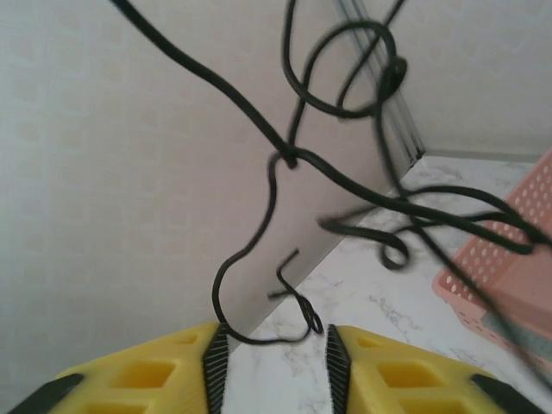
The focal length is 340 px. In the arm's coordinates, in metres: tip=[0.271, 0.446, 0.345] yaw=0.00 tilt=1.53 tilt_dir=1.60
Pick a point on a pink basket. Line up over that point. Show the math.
Pink basket: at (518, 280)
Where the gripper would land: below the image
Offset right in the image: about 0.139 m
Offset up in the image: about 0.248 m
Image right, in the arm's axes = (cos(yaw), sin(yaw)) = (cos(0.00), sin(0.00)) = (1.000, 0.000)
Image up, in the arm's axes = (-sin(yaw), cos(yaw)) = (0.000, 1.000)
Move = offset right * image right + offset up * image up = 0.139 * (1.000, 0.000) + 0.248 * (0.000, 1.000) = (0.139, 0.248) m
New position = tip + move = (0.271, 0.446) + (0.139, 0.248) = (0.410, 0.694) m
Length of the move = sqrt(0.139^2 + 0.248^2) = 0.284 m
Lined up before moving (within 0.02 m)? 0.284 >= 0.02, so no
